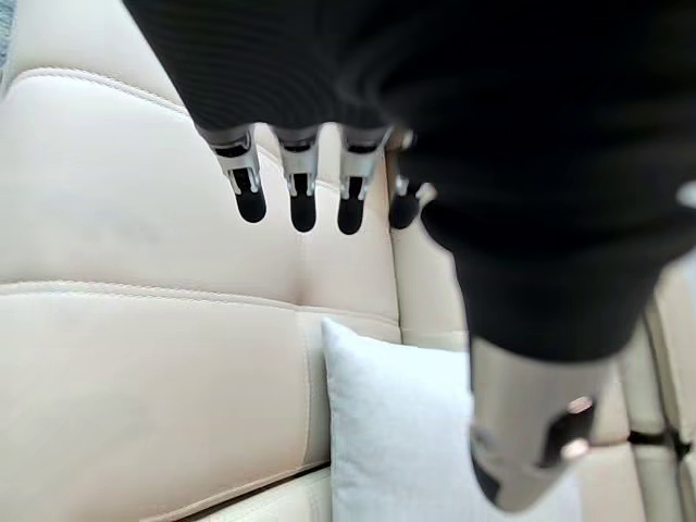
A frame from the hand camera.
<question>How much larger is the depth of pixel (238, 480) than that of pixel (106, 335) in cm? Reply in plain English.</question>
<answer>That's about 6.4 centimeters.</answer>
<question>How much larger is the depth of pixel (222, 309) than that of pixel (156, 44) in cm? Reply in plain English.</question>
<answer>That's about 26.8 centimeters.</answer>
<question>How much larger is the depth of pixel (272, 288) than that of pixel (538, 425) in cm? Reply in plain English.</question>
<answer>That's about 31.8 centimeters.</answer>
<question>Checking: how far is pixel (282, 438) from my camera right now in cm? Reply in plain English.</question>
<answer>Somewhere near 36.9 centimeters.</answer>
